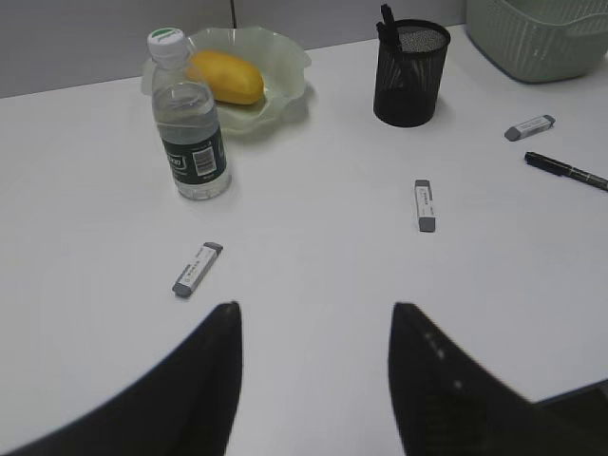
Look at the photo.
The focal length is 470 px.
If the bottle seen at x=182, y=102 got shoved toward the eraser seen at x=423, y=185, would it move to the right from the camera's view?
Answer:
yes
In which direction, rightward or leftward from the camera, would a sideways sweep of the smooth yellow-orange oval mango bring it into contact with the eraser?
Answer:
rightward
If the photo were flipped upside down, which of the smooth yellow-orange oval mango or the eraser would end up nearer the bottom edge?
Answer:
the smooth yellow-orange oval mango
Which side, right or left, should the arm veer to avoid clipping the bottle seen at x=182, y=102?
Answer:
right
